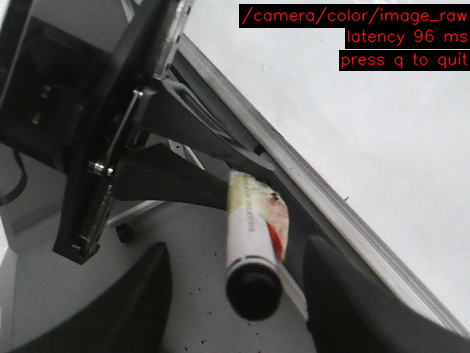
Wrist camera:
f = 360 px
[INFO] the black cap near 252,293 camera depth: 92 millimetres
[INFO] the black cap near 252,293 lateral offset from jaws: right: 3 millimetres
